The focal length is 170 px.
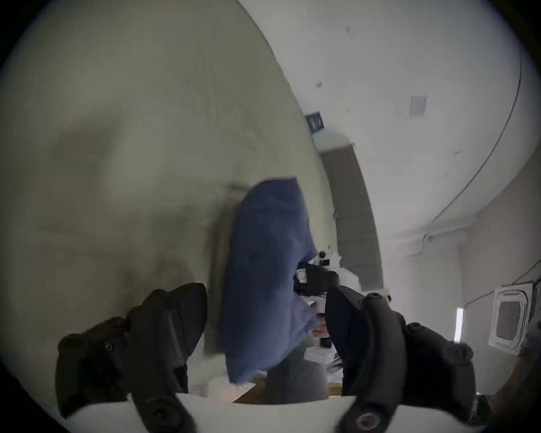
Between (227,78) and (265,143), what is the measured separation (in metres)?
0.134

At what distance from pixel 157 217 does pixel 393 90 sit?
4.827 feet

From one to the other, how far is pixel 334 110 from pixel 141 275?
137.4 centimetres

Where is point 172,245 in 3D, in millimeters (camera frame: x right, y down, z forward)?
(-68, 20, 105)

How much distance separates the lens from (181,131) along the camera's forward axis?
0.121 m

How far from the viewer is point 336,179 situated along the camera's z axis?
1.175 m

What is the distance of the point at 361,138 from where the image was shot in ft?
4.123

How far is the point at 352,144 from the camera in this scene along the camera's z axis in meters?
1.264

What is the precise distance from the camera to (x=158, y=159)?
0.329 feet

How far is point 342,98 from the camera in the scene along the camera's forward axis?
3.078ft

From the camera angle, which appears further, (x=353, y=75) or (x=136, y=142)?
(x=353, y=75)

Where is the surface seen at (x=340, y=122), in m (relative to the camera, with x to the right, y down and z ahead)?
(0.552, -0.734, 1.137)

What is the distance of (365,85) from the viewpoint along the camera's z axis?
0.801 metres

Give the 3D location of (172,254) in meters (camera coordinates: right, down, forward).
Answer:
(-0.067, 0.026, 0.104)

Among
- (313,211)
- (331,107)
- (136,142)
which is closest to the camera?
(136,142)

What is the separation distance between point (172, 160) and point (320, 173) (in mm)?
977

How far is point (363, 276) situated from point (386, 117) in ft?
3.978

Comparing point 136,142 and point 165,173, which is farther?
point 165,173

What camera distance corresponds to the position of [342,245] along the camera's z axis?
0.993m

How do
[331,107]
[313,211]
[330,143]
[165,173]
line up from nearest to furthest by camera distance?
[165,173]
[313,211]
[331,107]
[330,143]

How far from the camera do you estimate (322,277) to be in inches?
9.08

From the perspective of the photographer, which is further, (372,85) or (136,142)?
(372,85)

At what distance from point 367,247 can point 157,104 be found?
1.119m
